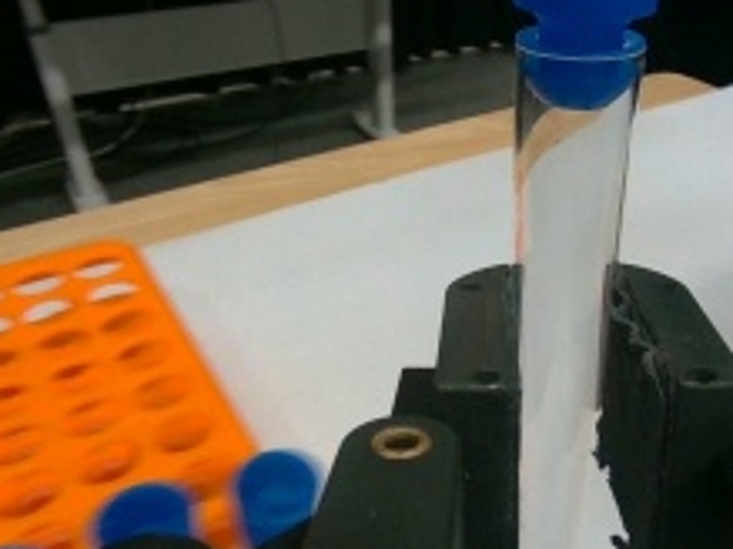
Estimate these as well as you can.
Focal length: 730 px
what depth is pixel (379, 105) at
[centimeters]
195.9 centimeters.
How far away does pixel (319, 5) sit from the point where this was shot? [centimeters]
181.5 centimeters.
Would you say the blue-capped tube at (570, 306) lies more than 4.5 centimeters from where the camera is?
Yes.
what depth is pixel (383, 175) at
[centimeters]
53.8 centimeters.
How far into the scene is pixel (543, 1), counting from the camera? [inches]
2.6 inches.
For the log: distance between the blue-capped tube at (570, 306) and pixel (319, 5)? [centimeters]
185.9 centimeters.
